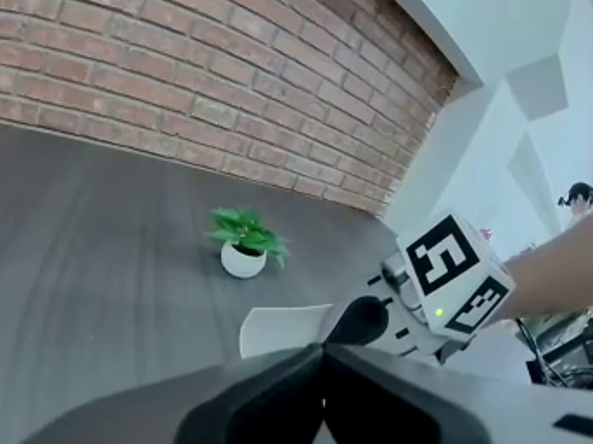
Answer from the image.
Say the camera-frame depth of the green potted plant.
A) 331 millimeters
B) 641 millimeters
A)
